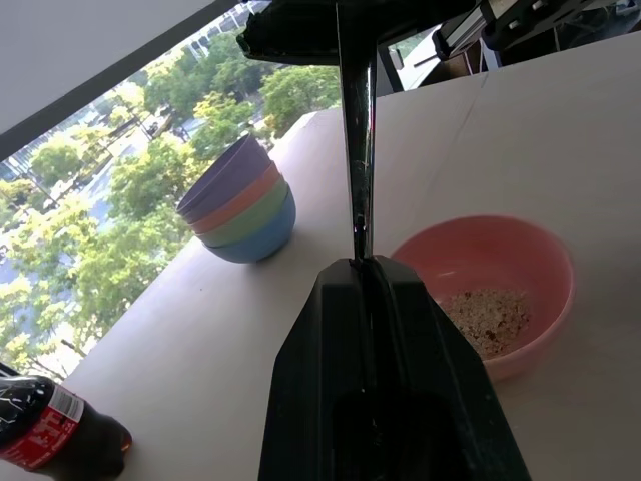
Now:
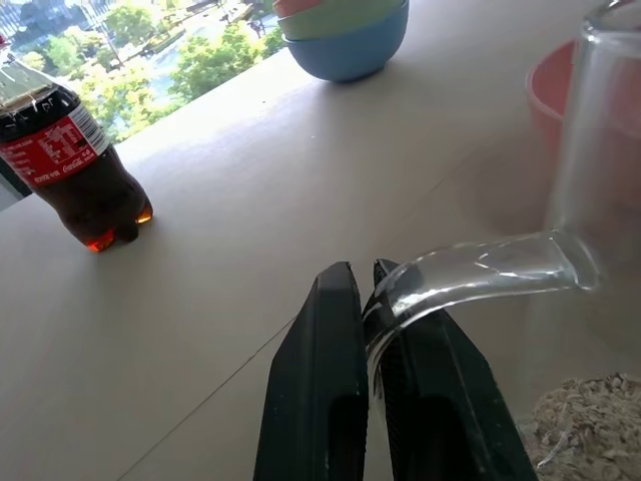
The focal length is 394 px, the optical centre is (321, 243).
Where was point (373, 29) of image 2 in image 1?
[270, 222]
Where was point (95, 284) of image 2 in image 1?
out of view
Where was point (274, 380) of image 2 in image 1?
on the gripper
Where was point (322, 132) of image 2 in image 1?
[248, 317]
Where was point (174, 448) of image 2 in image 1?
out of view
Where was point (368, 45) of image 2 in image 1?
[270, 233]
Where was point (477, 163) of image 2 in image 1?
hidden
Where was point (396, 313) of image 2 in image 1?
on the gripper
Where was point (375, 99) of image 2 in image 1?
[285, 274]
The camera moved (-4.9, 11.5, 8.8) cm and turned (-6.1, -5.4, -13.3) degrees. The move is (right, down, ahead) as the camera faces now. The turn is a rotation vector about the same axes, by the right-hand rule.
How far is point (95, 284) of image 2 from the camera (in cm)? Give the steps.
Same point in image 1: out of view, so can't triangulate
Estimated depth ≈ 26.8 cm
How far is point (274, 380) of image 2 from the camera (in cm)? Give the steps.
Same point in image 1: it moves with the camera, so can't triangulate
Estimated depth ≈ 6.4 cm
